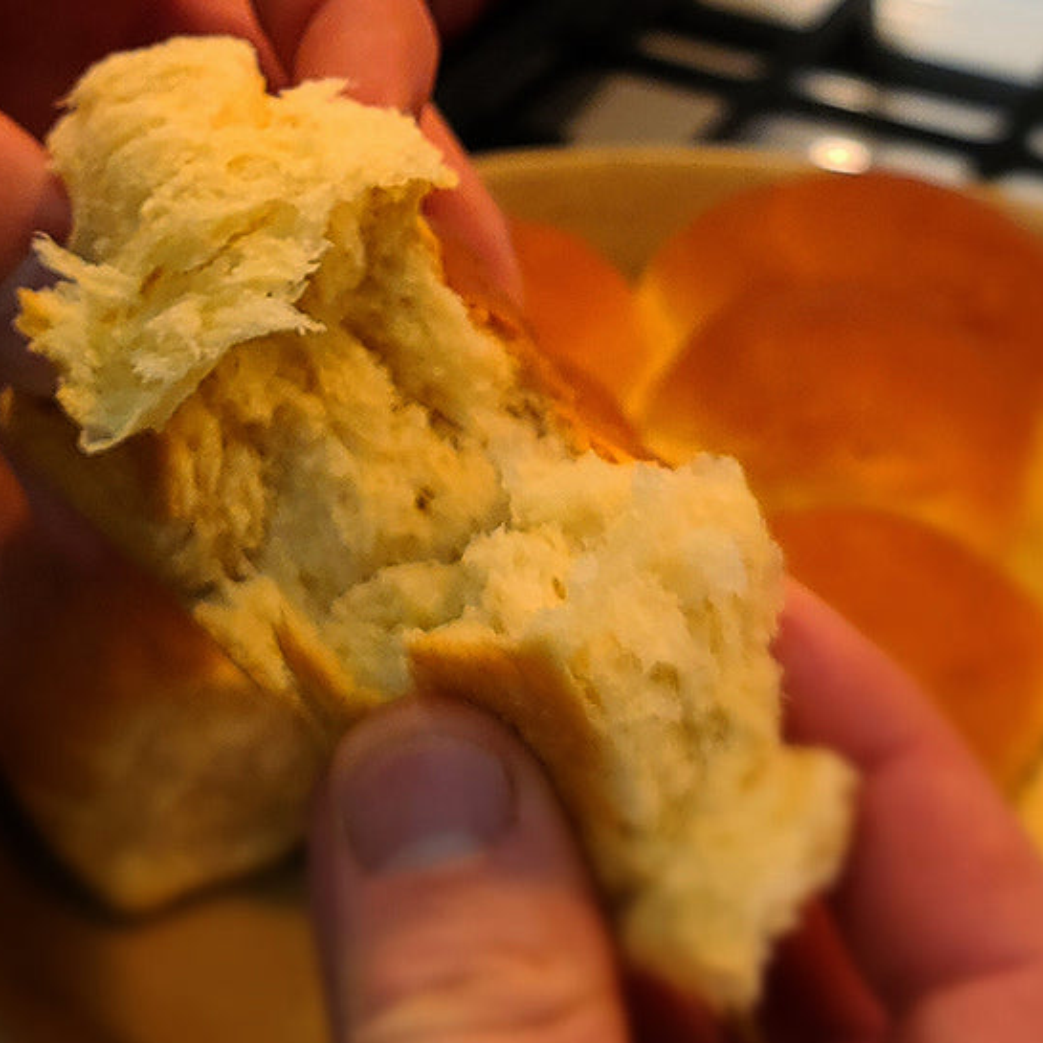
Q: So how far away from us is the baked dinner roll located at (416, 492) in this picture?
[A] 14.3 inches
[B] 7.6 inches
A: [B]
